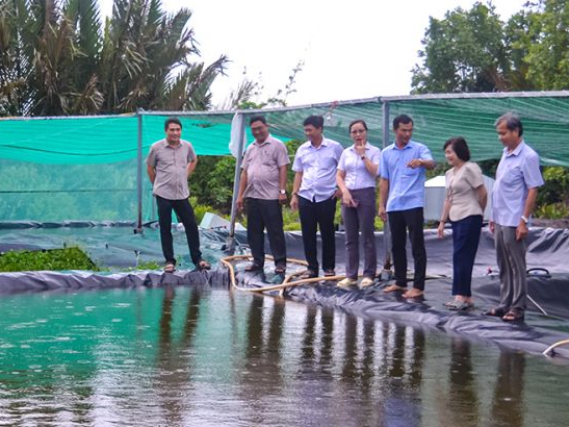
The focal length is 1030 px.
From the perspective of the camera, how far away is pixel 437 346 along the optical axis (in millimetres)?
7827

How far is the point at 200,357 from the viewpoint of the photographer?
7.11m

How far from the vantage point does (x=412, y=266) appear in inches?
560

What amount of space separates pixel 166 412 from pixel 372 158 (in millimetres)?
5377

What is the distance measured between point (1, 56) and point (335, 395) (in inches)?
709

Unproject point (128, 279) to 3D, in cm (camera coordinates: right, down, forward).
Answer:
(-179, 76, 1173)

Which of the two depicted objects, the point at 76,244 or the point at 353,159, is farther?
the point at 76,244

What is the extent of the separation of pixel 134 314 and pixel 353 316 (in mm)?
2015

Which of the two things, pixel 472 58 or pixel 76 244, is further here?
pixel 472 58

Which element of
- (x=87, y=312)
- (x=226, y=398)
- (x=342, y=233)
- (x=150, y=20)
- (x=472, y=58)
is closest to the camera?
(x=226, y=398)

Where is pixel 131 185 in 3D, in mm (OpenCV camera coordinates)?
(-2616, -472, 17490)

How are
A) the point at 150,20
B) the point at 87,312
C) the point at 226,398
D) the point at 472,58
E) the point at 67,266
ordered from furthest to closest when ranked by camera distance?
the point at 472,58
the point at 150,20
the point at 67,266
the point at 87,312
the point at 226,398

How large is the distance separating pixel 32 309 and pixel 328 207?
3234 millimetres

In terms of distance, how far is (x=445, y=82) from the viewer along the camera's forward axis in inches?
1515

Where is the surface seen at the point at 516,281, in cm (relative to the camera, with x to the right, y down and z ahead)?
(188, 55, 841)

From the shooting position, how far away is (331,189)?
1078 centimetres

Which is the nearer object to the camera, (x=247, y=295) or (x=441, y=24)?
(x=247, y=295)

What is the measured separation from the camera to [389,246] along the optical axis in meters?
10.8

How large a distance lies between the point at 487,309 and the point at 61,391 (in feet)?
14.1

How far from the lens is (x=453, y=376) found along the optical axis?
6628mm

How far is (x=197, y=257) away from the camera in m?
12.3

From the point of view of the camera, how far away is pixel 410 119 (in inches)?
373

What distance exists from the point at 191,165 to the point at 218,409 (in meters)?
6.74
